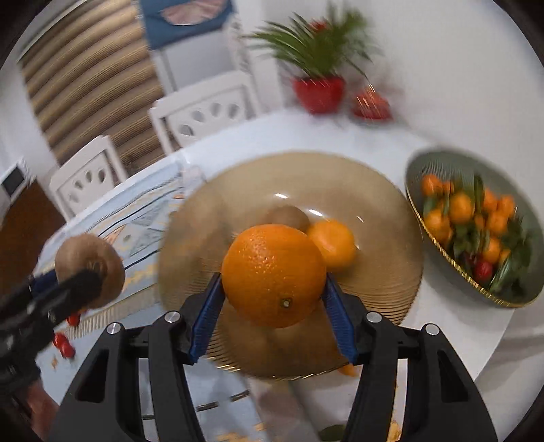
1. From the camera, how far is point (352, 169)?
249 mm
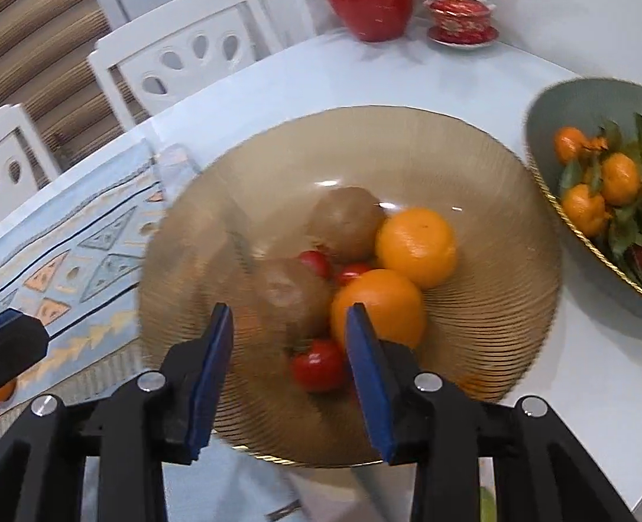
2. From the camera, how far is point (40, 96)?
1240 mm
